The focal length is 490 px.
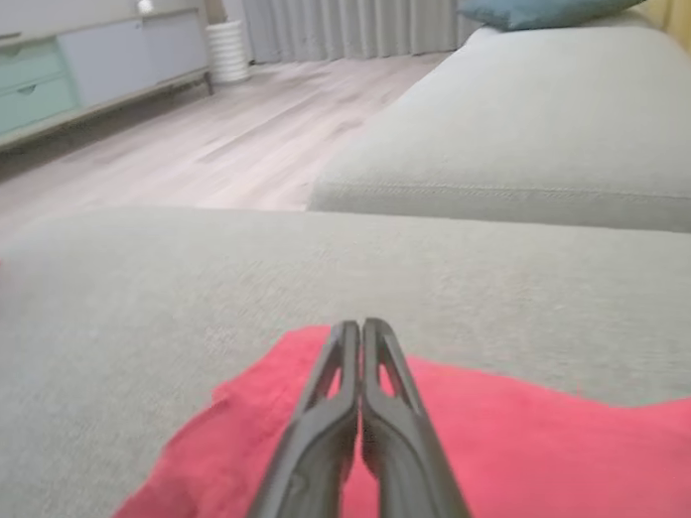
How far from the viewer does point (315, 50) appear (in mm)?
3891

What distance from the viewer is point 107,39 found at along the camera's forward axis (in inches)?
94.66

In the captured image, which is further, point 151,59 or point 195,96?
point 195,96

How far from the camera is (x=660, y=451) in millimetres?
152

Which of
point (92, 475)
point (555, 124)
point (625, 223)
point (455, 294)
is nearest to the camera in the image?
point (92, 475)

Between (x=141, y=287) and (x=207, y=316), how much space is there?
0.078 m

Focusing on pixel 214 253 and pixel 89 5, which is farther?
pixel 89 5

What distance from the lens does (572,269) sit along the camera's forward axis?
0.297 metres

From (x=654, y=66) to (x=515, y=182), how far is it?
1.734ft

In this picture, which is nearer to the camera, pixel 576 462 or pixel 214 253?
pixel 576 462

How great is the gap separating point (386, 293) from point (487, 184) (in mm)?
305

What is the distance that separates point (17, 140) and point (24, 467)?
7.575 ft

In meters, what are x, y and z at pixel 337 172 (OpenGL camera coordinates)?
(-0.010, 0.110, -0.637)

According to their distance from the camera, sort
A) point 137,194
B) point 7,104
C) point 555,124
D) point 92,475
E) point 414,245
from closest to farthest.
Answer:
point 92,475 → point 414,245 → point 555,124 → point 137,194 → point 7,104

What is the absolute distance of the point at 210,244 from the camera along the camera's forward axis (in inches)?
15.82

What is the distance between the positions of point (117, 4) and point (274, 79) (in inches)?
38.69

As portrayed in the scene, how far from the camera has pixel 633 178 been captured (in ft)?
1.635

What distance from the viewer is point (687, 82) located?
2.495 feet

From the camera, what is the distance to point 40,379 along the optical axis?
0.889ft

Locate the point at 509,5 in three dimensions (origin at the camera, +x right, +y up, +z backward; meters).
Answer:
(0.480, 0.739, -1.464)

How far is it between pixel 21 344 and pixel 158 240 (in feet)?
0.482

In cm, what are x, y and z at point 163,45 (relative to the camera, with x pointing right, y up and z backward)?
(-97.8, 114.8, -272.6)

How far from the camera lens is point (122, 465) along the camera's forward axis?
0.210m
